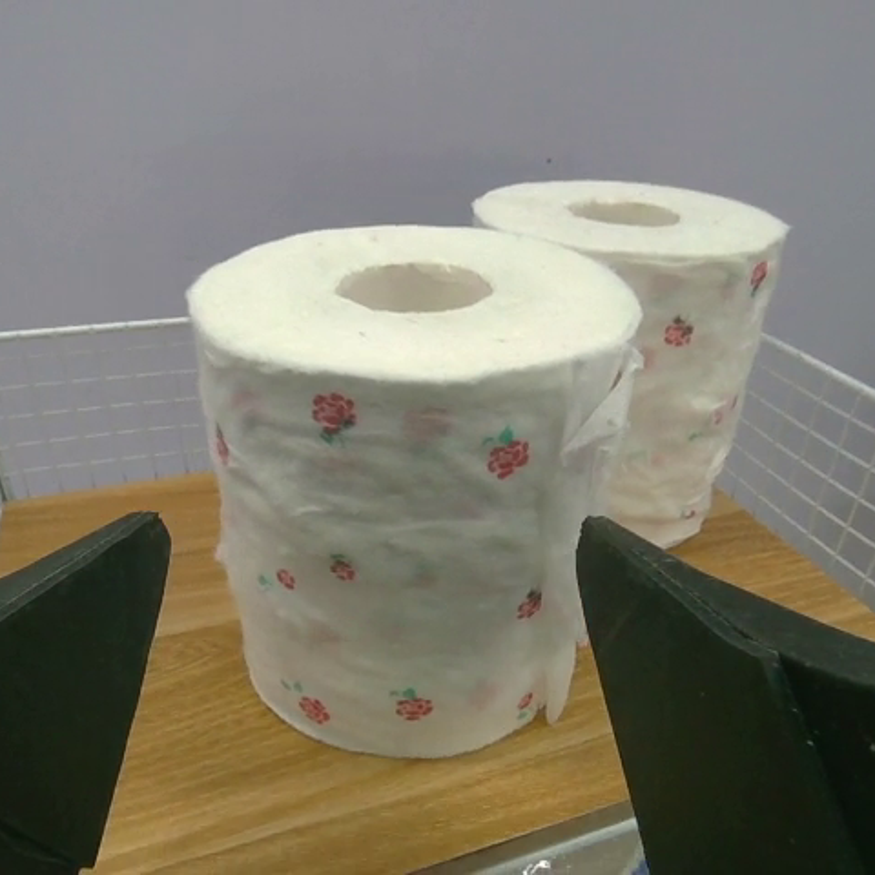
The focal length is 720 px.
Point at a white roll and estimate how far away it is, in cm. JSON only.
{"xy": [414, 409], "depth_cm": 14.0}
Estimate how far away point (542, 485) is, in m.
0.156
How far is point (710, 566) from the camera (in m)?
0.262
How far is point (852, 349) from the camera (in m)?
0.594
